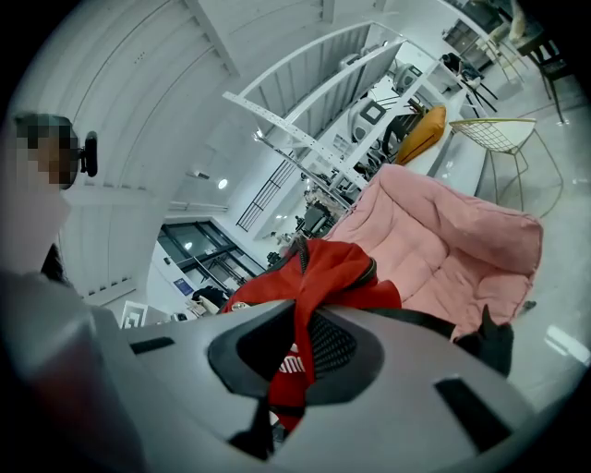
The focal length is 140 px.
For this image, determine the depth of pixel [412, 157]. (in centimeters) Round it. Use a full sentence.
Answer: From the lens, pixel [412, 157] is about 79 cm away.
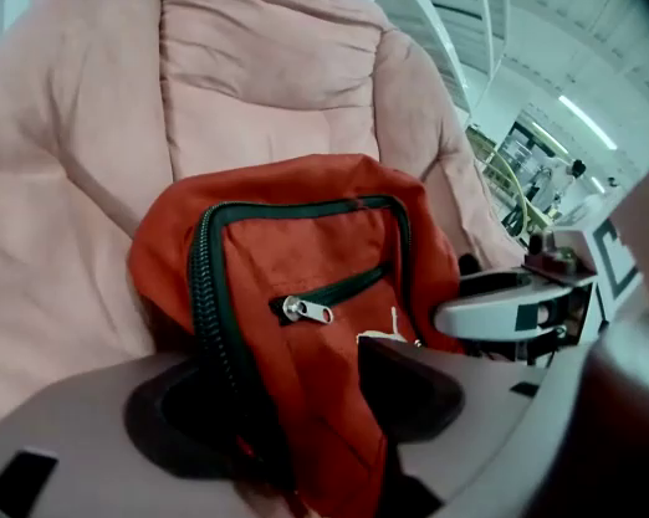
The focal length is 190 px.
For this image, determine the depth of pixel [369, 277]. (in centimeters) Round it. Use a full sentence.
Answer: From the lens, pixel [369, 277] is about 14 cm away.
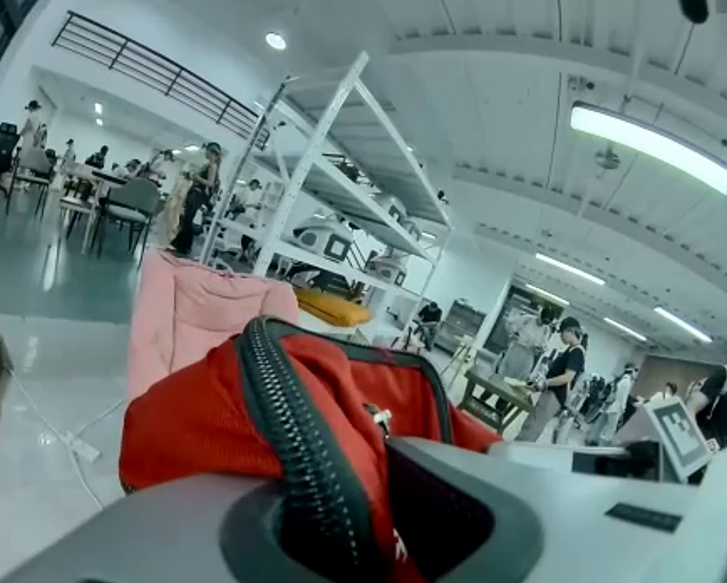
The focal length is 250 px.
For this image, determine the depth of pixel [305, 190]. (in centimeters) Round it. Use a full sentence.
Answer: From the lens, pixel [305, 190] is about 172 cm away.
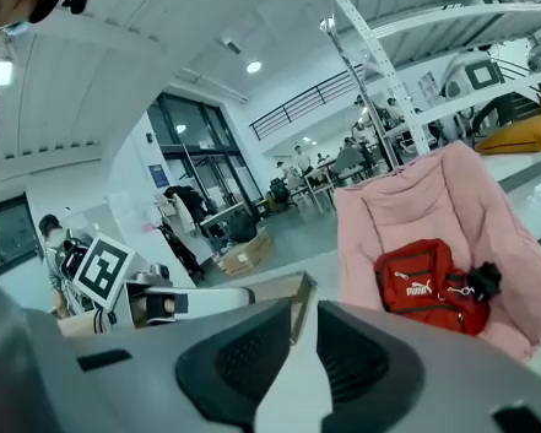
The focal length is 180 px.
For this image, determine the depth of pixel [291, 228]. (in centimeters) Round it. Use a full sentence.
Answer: From the lens, pixel [291, 228] is about 309 cm away.
